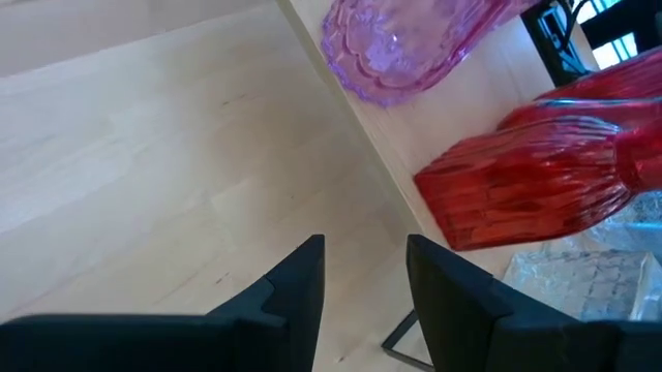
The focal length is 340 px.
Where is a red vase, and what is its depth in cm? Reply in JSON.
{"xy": [534, 180], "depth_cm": 14.5}
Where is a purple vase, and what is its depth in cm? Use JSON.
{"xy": [396, 42], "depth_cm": 16.6}
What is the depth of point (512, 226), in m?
0.158
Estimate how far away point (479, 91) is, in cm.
22.5
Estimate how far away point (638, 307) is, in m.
0.146
